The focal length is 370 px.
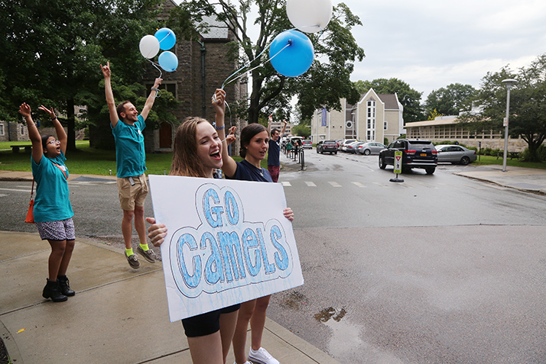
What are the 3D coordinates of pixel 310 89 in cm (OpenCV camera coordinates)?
(238, -581, 2350)

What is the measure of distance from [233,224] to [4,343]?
213 centimetres

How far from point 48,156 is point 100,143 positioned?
1146 inches

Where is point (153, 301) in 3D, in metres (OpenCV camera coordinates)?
(-1.16, 1.16, 3.63)

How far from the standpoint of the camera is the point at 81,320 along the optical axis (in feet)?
10.7

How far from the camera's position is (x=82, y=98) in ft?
70.3

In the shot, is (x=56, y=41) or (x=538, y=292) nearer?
(x=538, y=292)

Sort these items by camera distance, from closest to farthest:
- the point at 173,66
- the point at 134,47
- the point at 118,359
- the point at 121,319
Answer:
the point at 118,359, the point at 121,319, the point at 173,66, the point at 134,47

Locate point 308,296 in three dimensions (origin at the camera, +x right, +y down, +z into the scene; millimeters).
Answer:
(391, 1260, 4113)

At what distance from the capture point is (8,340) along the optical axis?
113 inches

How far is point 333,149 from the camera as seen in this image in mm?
42625

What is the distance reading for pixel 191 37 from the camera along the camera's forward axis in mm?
25141

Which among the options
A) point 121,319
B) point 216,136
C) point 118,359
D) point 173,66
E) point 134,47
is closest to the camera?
point 216,136

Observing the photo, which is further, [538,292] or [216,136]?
[538,292]

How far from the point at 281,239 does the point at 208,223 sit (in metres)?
0.59

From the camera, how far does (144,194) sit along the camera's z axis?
462 cm

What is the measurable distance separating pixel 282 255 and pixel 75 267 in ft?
10.8

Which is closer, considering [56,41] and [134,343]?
[134,343]

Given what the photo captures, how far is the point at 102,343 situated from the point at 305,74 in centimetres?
2206

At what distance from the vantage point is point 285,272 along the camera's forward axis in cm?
241

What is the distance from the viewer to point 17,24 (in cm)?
2052

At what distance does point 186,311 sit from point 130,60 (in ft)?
84.2

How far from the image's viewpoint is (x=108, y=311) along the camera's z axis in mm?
3410
